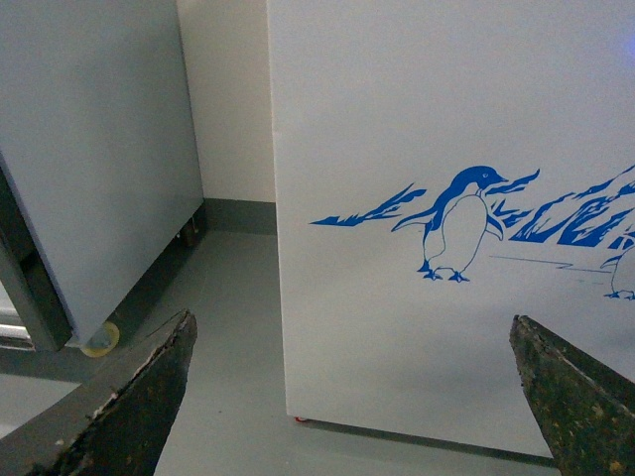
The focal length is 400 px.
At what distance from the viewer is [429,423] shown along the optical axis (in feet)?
1.781

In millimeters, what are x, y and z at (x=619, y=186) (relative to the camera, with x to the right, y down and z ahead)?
(251, -47, 325)

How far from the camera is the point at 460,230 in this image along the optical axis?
0.375 metres

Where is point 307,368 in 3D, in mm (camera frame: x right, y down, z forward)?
(-14, 167, 530)

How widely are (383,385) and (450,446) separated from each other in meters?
0.190

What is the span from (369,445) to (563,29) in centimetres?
57.2

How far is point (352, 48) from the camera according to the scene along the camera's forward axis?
0.312 m

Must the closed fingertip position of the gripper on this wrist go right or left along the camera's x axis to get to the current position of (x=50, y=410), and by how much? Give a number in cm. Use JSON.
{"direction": "left", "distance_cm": 5.2}

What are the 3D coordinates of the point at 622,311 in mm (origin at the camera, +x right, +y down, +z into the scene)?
(305, 68, 392)

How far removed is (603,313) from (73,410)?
470 millimetres

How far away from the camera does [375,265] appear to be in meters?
0.418

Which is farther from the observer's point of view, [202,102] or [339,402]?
[202,102]

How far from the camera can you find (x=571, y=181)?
1.100ft

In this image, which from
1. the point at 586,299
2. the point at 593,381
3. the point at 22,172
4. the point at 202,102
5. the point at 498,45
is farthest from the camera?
the point at 202,102

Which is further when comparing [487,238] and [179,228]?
[179,228]

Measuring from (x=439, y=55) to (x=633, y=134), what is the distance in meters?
0.165

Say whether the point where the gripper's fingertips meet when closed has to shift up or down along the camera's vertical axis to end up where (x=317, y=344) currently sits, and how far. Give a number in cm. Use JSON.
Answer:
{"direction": "down", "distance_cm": 10.6}

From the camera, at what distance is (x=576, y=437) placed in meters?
0.078

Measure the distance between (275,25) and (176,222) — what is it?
2.489ft

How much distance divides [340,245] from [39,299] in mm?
457

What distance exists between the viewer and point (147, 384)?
0.249ft

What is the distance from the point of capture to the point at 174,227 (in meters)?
0.977

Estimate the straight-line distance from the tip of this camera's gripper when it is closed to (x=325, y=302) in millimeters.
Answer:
362

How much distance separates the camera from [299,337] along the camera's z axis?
0.500m

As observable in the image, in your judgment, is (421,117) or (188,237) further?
(188,237)

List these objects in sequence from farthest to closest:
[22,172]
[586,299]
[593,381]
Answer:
[22,172]
[586,299]
[593,381]

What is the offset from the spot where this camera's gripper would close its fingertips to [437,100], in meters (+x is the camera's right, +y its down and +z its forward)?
(0.089, -0.138, 0.219)
